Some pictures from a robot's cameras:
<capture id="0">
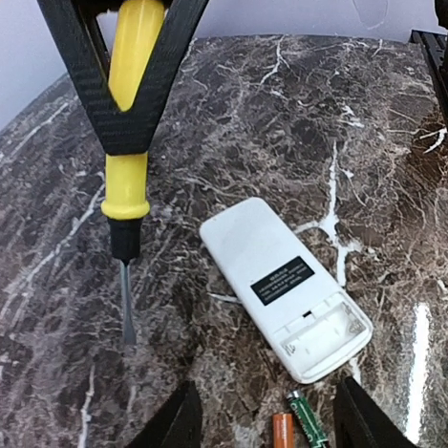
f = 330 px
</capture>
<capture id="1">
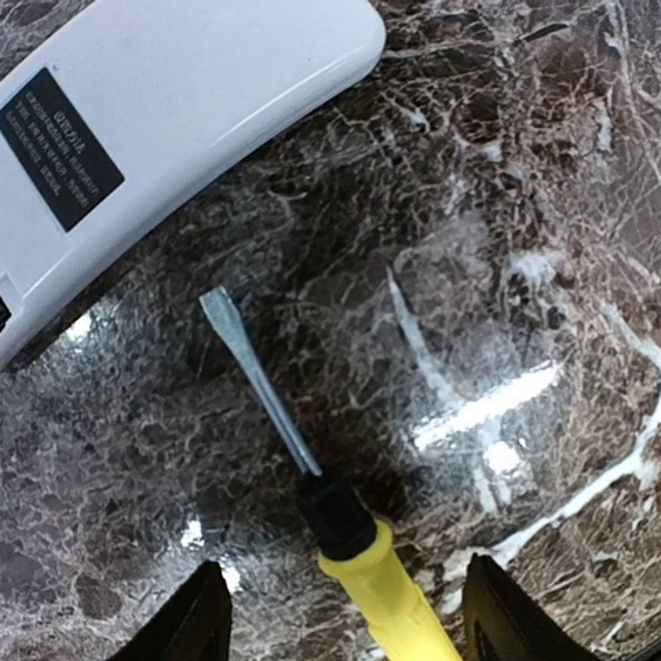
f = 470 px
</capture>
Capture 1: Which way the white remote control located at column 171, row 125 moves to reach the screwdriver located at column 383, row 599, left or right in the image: right.
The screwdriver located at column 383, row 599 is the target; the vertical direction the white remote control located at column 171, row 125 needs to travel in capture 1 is down.
